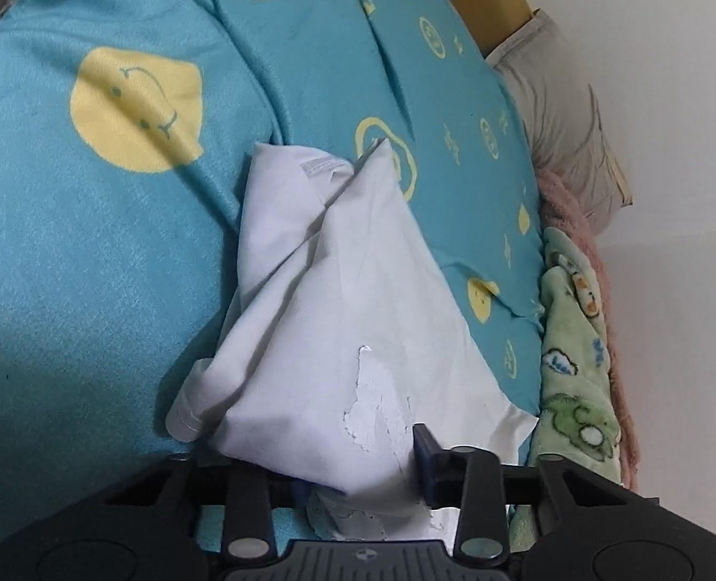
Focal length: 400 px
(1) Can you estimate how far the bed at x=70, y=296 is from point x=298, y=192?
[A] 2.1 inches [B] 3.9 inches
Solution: [B] 3.9 inches
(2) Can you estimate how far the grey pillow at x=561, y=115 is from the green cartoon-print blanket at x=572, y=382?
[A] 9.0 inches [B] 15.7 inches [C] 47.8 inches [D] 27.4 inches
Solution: [D] 27.4 inches
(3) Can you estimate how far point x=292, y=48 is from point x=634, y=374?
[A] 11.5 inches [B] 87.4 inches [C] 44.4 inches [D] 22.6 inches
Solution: [C] 44.4 inches
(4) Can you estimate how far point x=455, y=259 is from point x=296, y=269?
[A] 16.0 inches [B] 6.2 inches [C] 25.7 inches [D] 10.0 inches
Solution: [D] 10.0 inches
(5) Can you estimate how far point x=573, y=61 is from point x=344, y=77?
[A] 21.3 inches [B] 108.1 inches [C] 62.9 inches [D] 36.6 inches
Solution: [D] 36.6 inches
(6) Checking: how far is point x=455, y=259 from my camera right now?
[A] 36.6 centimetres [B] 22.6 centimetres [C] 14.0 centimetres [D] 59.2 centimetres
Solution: [A] 36.6 centimetres
